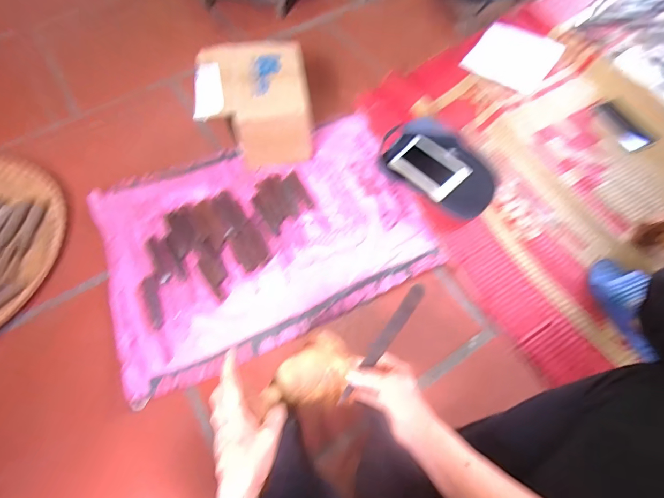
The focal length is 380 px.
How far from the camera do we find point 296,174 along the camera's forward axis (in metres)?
0.874

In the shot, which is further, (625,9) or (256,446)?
(625,9)

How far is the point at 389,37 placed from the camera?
1158 millimetres

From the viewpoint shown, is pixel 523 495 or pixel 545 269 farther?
pixel 545 269

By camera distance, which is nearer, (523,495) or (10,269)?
(523,495)

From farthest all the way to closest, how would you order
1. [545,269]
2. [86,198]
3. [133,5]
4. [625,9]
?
[133,5] > [625,9] > [86,198] > [545,269]

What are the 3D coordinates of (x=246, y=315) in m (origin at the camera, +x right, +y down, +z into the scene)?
(-0.165, 0.127, 0.721)

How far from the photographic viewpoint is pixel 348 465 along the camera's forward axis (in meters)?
0.592

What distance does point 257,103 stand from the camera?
2.470ft

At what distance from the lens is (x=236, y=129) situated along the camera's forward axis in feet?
2.570

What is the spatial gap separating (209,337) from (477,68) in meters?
0.954

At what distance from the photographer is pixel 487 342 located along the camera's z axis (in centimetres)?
69.6

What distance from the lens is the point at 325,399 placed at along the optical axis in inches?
20.81

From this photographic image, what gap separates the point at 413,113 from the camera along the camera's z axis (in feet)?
3.092

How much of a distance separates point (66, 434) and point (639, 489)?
0.799 metres

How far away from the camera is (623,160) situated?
0.866 m

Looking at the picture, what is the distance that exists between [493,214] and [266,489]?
66.2 centimetres

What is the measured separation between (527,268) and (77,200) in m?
0.970

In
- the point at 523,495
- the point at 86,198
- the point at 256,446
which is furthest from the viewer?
the point at 86,198

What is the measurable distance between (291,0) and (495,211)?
864 mm

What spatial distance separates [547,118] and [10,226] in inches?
49.84

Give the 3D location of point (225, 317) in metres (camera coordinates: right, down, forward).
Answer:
(-0.205, 0.131, 0.719)

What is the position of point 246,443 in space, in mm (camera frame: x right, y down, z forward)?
(-95, 213, 412)
